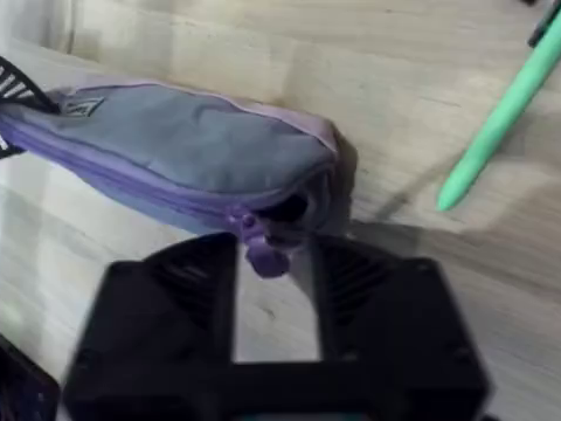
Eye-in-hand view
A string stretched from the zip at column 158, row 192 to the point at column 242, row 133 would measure 5.3 cm.
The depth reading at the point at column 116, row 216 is 33.3 cm.
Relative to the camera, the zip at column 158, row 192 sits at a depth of 19.9 cm.
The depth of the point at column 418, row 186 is 22.5 cm.
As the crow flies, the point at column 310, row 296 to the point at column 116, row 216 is 17.1 cm.
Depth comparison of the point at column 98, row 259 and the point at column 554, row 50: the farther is the point at column 98, row 259.
